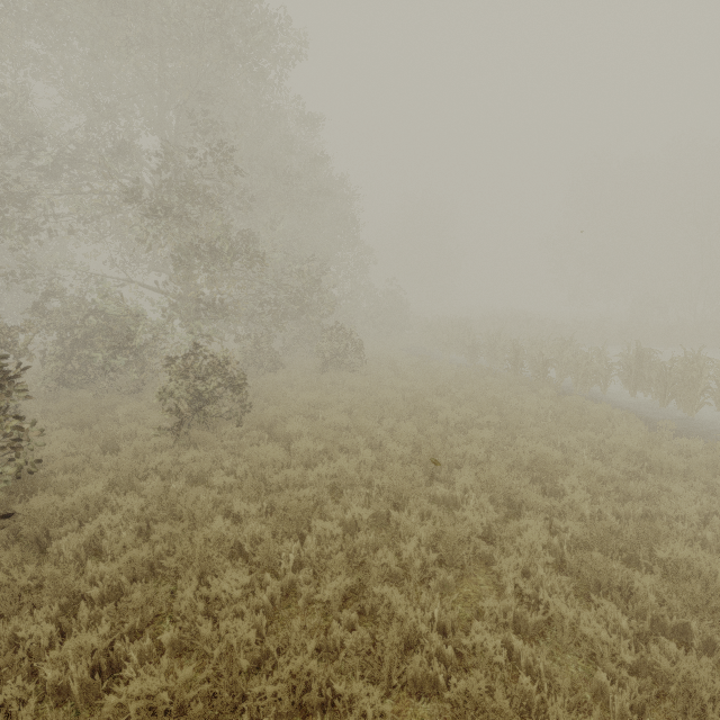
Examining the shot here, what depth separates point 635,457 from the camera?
301 inches

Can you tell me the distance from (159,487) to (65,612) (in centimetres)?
213

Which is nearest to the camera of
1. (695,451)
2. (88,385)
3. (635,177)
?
(695,451)

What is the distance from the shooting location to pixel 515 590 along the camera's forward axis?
4422 mm

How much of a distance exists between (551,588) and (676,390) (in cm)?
1065

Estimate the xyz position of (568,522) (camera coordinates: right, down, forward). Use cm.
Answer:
(313, 244, 539)

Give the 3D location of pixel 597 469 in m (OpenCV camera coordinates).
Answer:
(4.44, 2.05, 6.71)

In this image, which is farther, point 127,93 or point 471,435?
point 127,93

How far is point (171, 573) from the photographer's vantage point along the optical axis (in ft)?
15.3

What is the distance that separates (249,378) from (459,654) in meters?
13.1

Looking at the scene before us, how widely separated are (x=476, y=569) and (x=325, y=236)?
68.6 ft

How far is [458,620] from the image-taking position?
14.0 feet

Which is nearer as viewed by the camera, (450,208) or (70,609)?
(70,609)

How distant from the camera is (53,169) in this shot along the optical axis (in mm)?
12758

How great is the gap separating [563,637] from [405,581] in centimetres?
177

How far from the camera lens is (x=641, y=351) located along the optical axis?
41.5 ft

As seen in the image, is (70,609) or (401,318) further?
(401,318)

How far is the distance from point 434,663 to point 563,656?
151cm

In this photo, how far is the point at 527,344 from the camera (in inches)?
665

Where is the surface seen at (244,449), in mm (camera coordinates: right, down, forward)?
(-2668, 2069, 8328)

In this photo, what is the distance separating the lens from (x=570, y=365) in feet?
44.1

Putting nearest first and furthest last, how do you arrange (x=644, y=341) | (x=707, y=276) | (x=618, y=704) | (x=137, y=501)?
(x=618, y=704) < (x=137, y=501) < (x=644, y=341) < (x=707, y=276)
